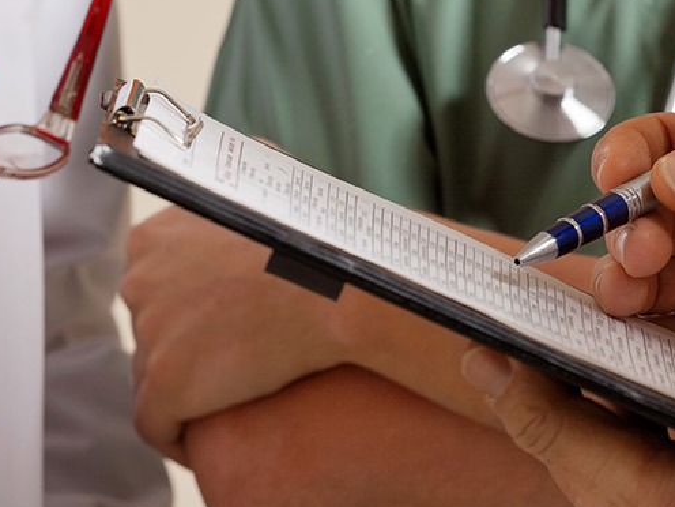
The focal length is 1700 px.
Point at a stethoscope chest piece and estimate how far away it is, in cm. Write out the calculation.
Pixel: (551, 90)
Edges: (486, 75), (614, 105)
Size in the image = √((614 - 486)² + (105 - 75)²) = 131 px
Physical size ≈ 5.3 cm
Depth = focal length · physical size / size in the image = 1700 · 5.3 / 131 = 68.8 cm
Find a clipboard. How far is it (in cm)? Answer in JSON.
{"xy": [508, 305], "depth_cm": 44.7}
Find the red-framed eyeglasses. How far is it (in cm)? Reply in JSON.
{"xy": [76, 72], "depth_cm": 55.8}
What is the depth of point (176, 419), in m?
0.672
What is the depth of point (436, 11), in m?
0.717
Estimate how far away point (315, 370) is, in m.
0.651
